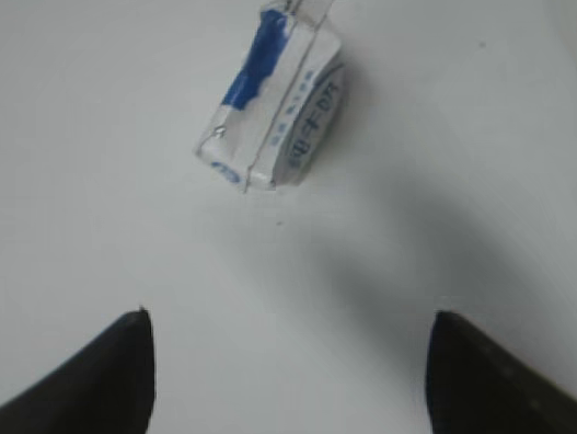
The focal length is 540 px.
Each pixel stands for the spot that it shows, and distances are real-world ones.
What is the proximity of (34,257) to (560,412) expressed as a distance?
31.9 cm

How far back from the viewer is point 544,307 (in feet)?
1.003

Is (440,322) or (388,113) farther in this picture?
(388,113)

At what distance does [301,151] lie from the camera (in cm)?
25.0

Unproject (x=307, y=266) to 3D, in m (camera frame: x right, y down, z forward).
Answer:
(0.011, 0.029, 0.316)

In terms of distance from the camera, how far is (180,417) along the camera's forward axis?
329 mm

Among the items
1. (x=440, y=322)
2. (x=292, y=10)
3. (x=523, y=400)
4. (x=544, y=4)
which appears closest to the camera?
(x=523, y=400)

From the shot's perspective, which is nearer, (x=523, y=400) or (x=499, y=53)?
(x=523, y=400)

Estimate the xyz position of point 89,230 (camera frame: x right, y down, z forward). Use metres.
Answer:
(-0.122, 0.008, 0.328)

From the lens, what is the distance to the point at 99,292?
329mm

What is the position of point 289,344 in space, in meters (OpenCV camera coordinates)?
(0.001, 0.076, 0.320)

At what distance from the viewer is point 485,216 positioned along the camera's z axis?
30.5 centimetres

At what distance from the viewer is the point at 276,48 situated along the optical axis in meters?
0.203

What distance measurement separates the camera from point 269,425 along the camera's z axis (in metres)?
0.324

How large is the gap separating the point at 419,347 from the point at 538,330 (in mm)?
66

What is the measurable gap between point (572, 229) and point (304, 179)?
0.150m

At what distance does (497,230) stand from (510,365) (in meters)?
0.226

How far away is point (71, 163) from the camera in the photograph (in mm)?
327

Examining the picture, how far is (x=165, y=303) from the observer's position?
0.326 meters

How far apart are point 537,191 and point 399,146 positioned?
0.079m

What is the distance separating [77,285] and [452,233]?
0.226 m

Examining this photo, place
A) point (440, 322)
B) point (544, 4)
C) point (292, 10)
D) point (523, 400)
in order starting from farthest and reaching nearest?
1. point (544, 4)
2. point (292, 10)
3. point (440, 322)
4. point (523, 400)
